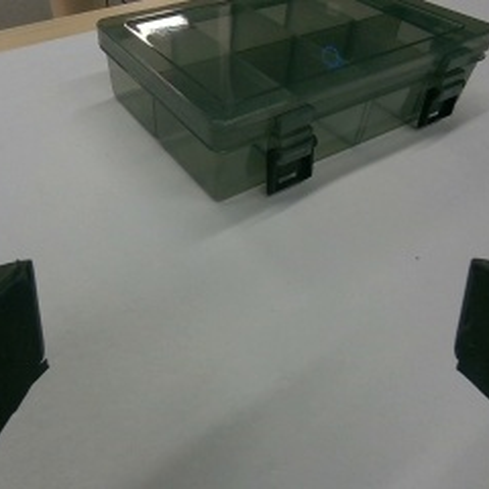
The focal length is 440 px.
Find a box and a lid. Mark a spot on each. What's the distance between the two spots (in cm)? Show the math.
Box: pixel (263, 82), depth ≈ 22.0 cm
Lid: pixel (239, 60), depth ≈ 23.5 cm
Difference across the image ≈ 2.1 cm
Depth difference = 23.5 - 22.0 = 1.5 cm
Distance = √(difference across the image² + depth difference²) = √(2.1² + 1.5²) = 2.6 cm
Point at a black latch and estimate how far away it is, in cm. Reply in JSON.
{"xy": [294, 139], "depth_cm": 20.6}
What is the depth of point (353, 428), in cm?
14.5
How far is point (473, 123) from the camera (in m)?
0.282
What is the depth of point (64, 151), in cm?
24.7
